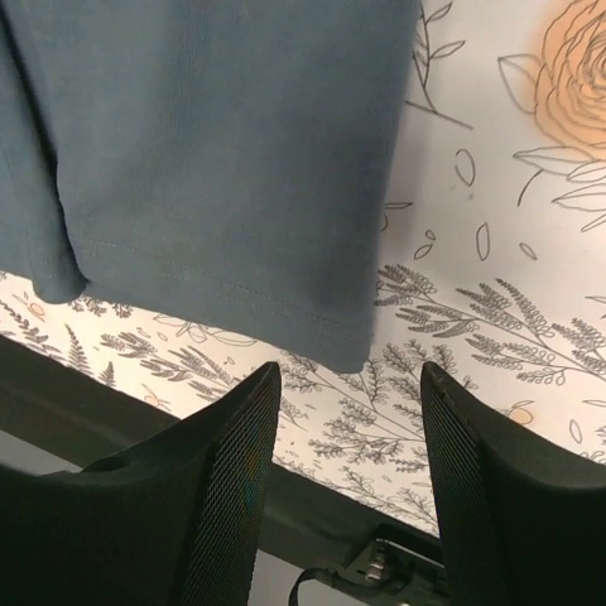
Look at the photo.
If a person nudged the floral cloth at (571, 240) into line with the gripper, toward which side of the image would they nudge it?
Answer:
left
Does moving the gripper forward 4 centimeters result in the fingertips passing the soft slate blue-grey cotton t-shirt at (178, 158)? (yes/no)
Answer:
no
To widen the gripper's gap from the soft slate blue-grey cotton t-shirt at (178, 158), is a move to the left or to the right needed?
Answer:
right
